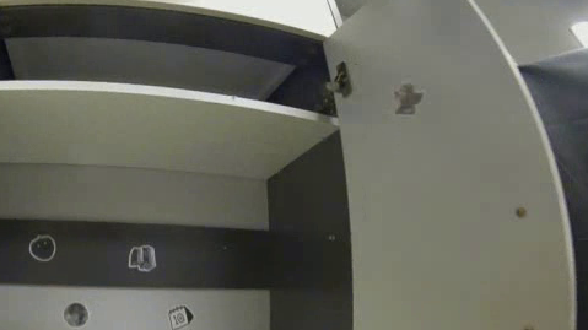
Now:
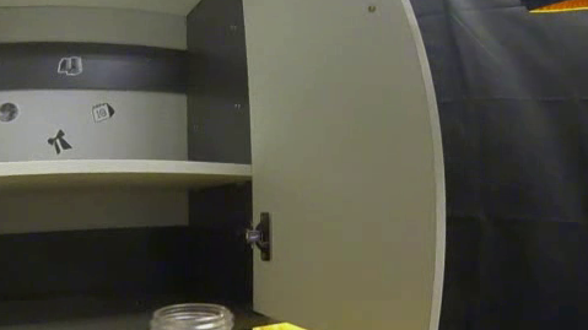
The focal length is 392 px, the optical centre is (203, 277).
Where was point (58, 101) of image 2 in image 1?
[131, 303]
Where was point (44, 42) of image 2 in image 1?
[111, 223]
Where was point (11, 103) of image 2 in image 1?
[80, 304]
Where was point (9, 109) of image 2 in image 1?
[78, 311]
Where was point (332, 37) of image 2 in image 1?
out of view
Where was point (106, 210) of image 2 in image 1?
out of view
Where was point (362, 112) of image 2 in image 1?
out of view
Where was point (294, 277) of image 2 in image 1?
out of view
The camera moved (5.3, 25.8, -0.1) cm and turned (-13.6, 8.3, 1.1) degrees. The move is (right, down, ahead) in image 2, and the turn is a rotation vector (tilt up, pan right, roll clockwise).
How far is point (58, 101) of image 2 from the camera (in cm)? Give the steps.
Same point in image 1: (131, 303)
Lens distortion: too large to triangulate
Estimated depth ≈ 60.0 cm
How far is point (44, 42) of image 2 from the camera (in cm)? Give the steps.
Same point in image 1: (111, 223)
Lens distortion: too large to triangulate
Estimated depth ≈ 56.2 cm
